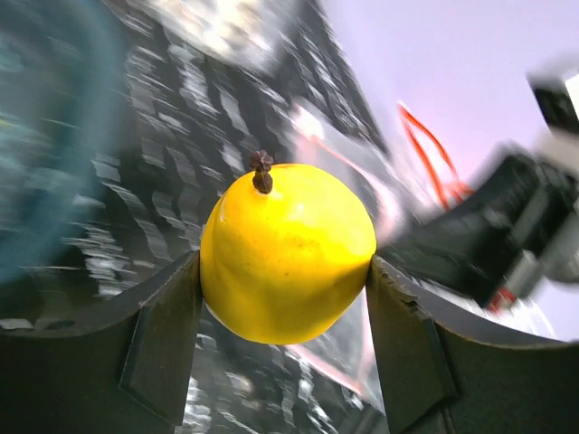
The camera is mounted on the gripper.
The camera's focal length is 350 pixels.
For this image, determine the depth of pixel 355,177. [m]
0.603m
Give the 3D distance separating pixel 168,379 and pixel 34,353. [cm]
5.8cm
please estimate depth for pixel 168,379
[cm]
9.9cm
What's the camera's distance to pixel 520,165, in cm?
21.5cm
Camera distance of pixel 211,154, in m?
0.410m
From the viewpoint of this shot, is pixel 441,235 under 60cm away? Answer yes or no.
yes
